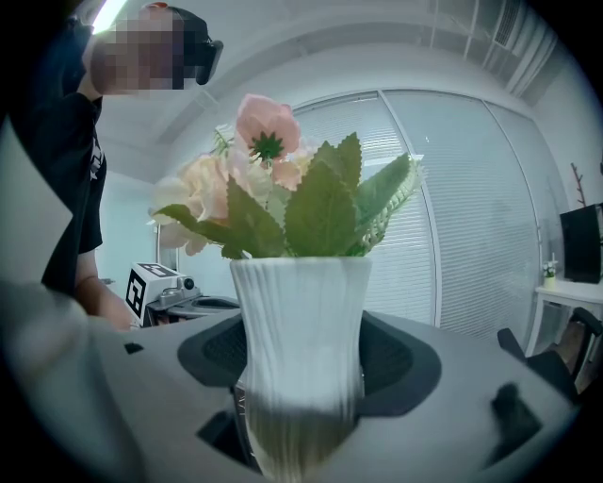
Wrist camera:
Input: Check whether the distance from the camera to the surface at (376, 169) exceeds 0.4 m.
Output: yes
Input: How far back is the surface at (373, 134) relative to the surface at (416, 241), as seen by the camera?
Output: The difference in camera distance, the surface at (373, 134) minus the surface at (416, 241), is 0.111 m.
Input: Depth comparison between the surface at (301, 336) and the surface at (426, 227): which is farther?
Output: For the surface at (301, 336) versus the surface at (426, 227), the deeper object is the surface at (426, 227).
Input: Is the surface at (377, 253) in excess of 0.42 m from the lens?
Output: yes
Input: distance from camera to the surface at (355, 124)?
Output: The depth of the surface at (355, 124) is 0.801 m.
Input: Distance, the surface at (376, 169) to the surface at (373, 134)?
Output: The surface at (373, 134) lies at a distance from the surface at (376, 169) of about 0.277 m.
Input: How far from the surface at (355, 124) is the surface at (416, 241)?
Output: Measured in 3D, the distance from the surface at (416, 241) to the surface at (355, 124) is 0.865 m.
